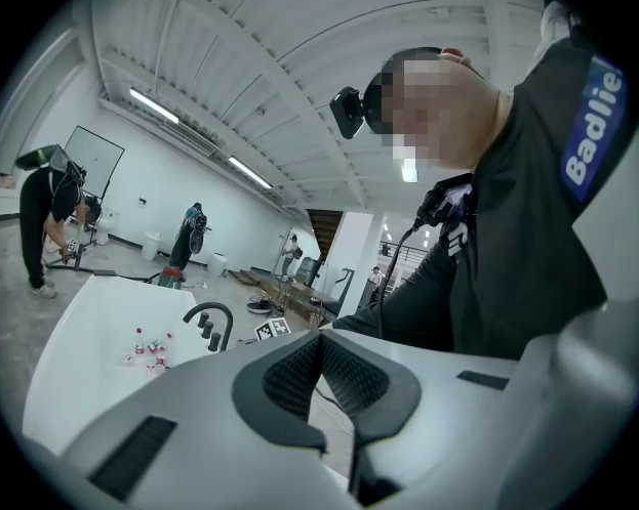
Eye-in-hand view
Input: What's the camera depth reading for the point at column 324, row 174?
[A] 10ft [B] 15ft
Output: A
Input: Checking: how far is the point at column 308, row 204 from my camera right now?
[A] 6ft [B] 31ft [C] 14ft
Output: C
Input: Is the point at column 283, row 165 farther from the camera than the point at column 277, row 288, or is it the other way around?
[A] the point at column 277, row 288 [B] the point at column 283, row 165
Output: A
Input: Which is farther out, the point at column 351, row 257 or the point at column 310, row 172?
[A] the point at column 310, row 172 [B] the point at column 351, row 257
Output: B
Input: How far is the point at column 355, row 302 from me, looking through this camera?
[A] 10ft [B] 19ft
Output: A
